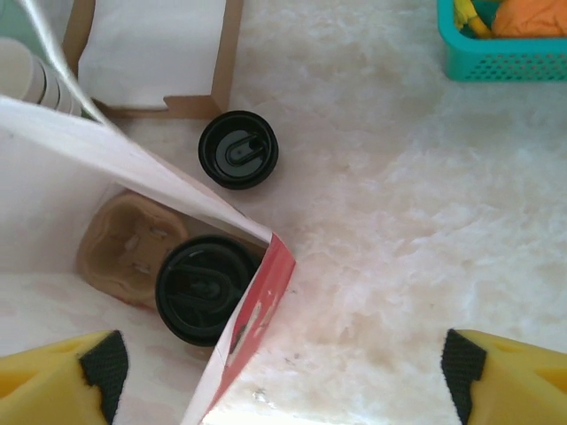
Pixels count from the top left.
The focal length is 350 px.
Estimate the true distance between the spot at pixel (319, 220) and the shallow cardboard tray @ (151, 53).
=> Looks like 12.0 inches.
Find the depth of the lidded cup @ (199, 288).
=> The depth is 10.7 inches.
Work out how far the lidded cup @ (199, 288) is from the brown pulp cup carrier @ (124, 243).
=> My estimate is 6.9 inches.
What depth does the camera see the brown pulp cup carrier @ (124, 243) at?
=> 15.7 inches.
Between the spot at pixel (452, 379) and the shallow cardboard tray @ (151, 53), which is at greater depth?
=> That's the shallow cardboard tray @ (151, 53).
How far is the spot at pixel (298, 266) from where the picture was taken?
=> Its depth is about 15.4 inches.
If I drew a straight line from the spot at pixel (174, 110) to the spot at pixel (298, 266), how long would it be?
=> Straight line: 9.6 inches.
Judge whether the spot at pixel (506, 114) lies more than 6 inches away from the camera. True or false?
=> True.
